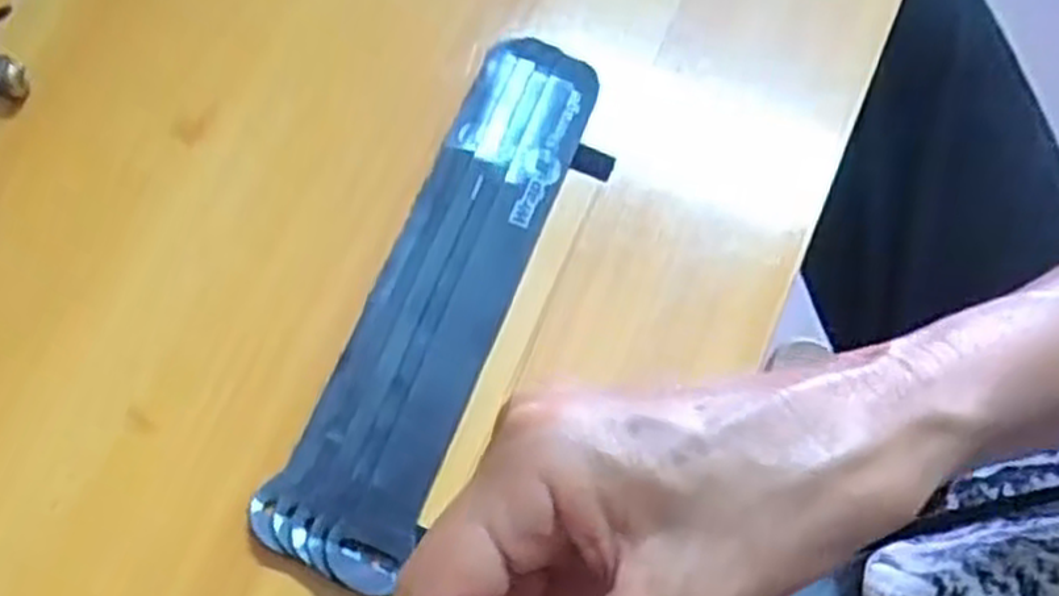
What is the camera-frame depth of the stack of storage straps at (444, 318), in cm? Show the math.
Edges: (567, 55), (307, 571)
Physical size across the line of sight: about 19.4 cm
Size in the image = sqrt((567 - 307)^2 + (571 - 55)^2) = 578 px
Focal length: about 950 px
Distance from the camera = focal length * physical size / size in the image = 950 * 19.4 / 578 = 31.9 cm
